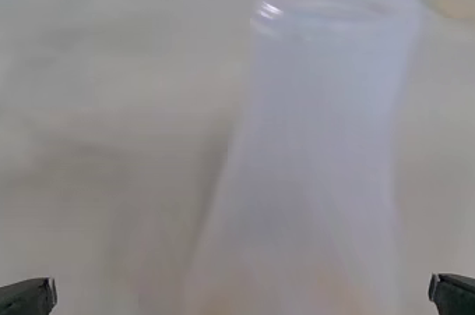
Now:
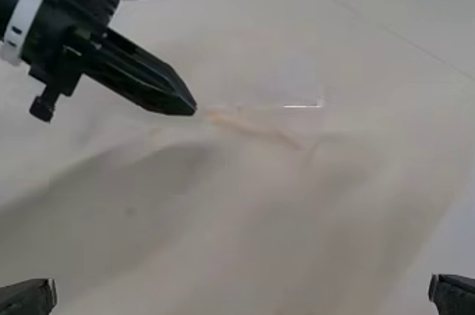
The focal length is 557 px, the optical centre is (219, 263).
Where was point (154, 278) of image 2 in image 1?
out of view
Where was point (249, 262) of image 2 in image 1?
[70, 223]
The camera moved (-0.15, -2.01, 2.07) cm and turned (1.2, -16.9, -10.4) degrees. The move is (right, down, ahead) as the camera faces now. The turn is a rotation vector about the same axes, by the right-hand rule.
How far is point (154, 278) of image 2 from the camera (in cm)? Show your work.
In image 1: out of view, so can't triangulate
Depth by eye ~ 27.5 cm
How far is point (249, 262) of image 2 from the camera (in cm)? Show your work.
In image 1: (70, 223)
Lens distortion: small
Without the rotation = (70, 223) rotated by (-1.2, 16.9, 10.4) degrees = (245, 225)
Shift in y = 225 - 262 = -37 px
Pixels from centre = 225 - 263 = -38 px
Depth = (focal length * move down - pixels from centre * move ahead) / shift = (557 * (-2.01) - (-38) * 2.07) / (-37) = (-1119.57 - (-78.66)) / (-37) = -1040.91 / (-37) = 28.1 cm
